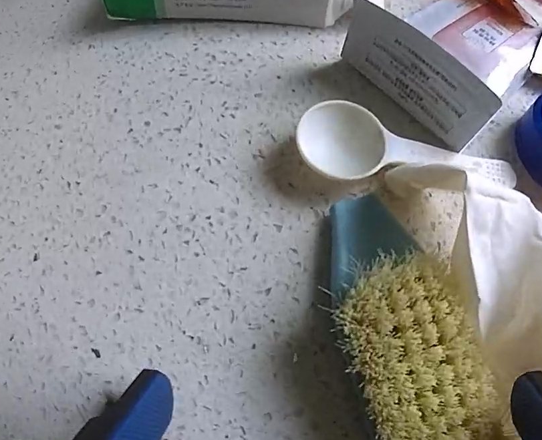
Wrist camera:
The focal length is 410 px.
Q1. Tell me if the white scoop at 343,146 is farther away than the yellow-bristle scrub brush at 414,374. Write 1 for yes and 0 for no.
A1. 1

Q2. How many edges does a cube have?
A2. 12 edges

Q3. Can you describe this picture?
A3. A scrub brush, a white measuring scoop, some white cloth and a few printed boxes sit on a speckled surface, with the dark blue tips of a gripper at the bottom edge.

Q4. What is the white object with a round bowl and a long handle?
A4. It is a measuring scoop.

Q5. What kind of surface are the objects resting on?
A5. A pale grey speckled countertop

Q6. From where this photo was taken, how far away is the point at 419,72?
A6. 5.2 in

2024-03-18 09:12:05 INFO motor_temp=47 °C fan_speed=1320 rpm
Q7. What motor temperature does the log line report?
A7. 47 °C

